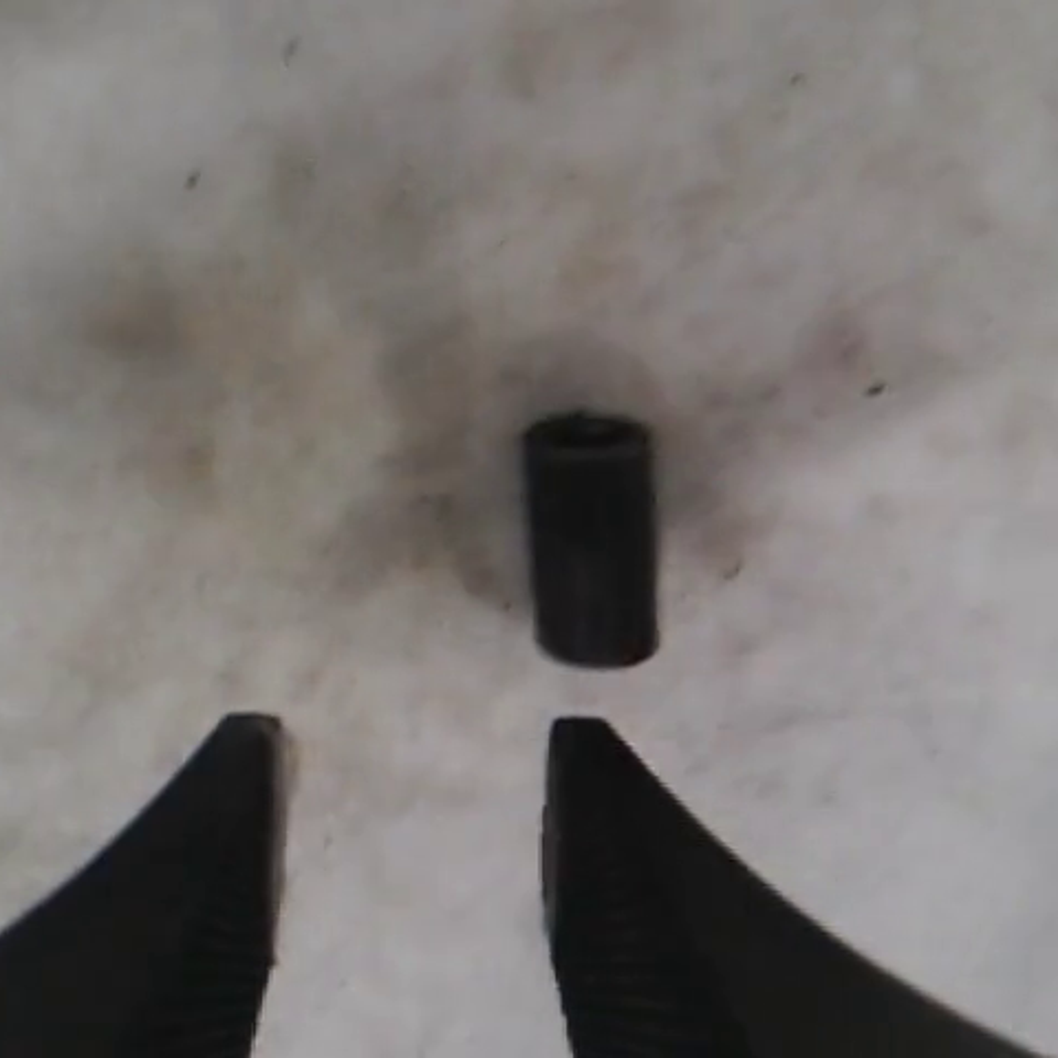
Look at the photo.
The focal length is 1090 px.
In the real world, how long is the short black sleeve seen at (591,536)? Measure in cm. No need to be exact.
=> 4 cm
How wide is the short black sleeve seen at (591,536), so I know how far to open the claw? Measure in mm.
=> 18 mm
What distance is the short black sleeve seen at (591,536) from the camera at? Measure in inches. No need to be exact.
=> 6 in
